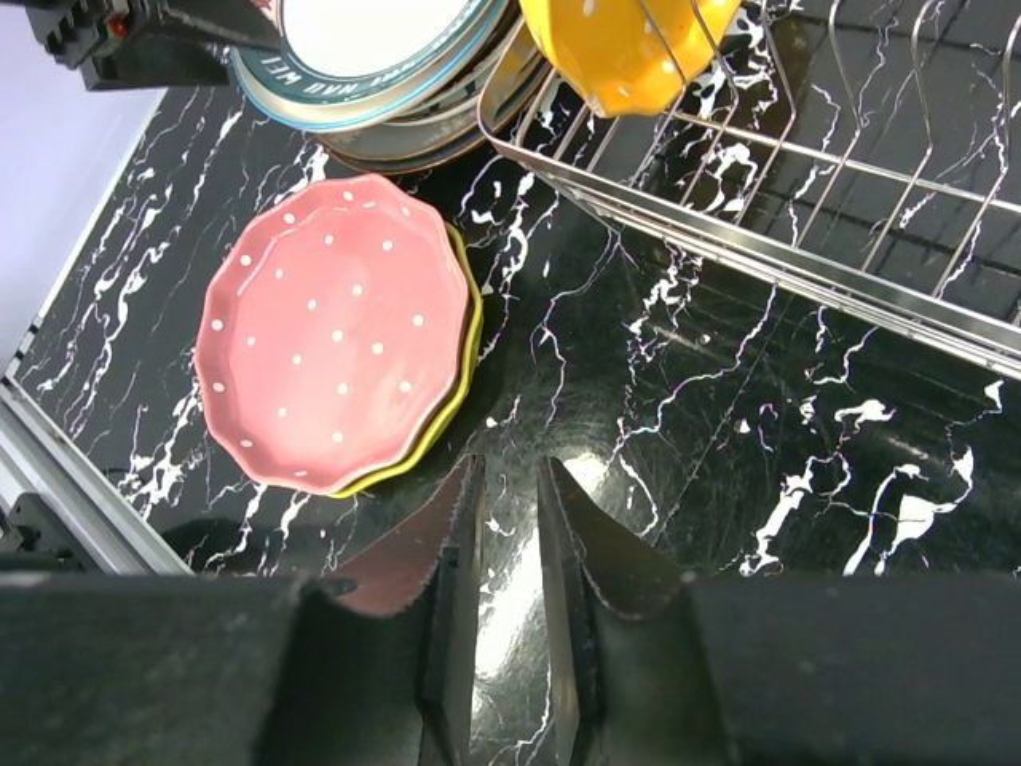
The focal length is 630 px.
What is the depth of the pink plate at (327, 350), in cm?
37.9
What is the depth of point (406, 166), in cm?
39.1
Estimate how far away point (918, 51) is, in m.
0.31
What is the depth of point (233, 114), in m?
0.53
